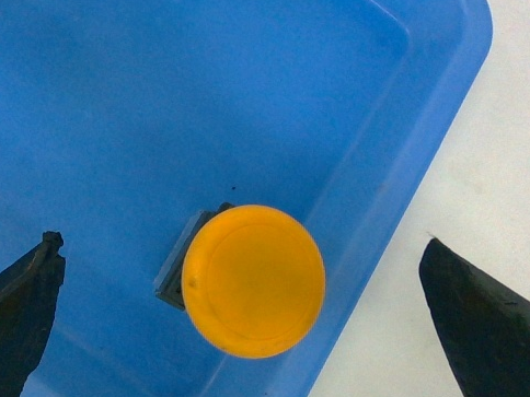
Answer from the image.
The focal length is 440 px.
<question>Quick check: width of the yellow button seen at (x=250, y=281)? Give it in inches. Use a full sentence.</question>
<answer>The yellow button seen at (x=250, y=281) is roughly 1.5 inches across.</answer>
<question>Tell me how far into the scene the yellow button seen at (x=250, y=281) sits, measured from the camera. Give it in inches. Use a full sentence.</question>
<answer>The estimated depth of the yellow button seen at (x=250, y=281) from the camera is 4.2 inches.</answer>
